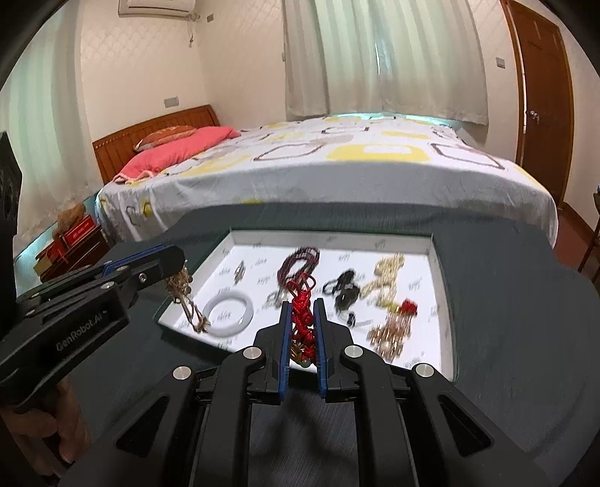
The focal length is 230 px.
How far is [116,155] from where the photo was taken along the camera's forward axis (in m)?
1.078

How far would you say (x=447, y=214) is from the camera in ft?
1.318

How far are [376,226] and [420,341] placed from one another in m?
0.246

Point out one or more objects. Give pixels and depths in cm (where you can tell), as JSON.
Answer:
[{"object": "shallow white tray", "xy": [423, 275], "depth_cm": 27.1}, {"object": "pale gold chain", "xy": [386, 275]}, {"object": "white bangle", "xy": [229, 313]}, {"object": "dark red bead bracelet", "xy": [298, 260]}, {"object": "red knotted cord ornament", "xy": [302, 318]}]

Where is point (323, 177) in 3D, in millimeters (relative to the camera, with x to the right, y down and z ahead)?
(48, -171, 517)

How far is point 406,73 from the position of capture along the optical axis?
46.37 inches

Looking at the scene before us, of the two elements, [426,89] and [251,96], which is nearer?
[426,89]

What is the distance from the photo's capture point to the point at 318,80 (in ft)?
4.767

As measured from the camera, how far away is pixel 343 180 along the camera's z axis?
0.501 m

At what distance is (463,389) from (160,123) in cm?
213.6

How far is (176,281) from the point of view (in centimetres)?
13.8

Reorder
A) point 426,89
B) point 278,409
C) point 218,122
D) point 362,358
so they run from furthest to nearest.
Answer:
point 218,122 > point 426,89 > point 278,409 > point 362,358

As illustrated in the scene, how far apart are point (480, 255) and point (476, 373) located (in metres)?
0.211

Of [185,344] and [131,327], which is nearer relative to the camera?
[185,344]

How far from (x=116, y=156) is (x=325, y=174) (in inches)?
59.42

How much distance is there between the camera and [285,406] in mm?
172

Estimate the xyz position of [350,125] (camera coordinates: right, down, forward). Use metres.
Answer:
(0.269, -0.716, 1.151)

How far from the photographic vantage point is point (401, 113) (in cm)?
140.0
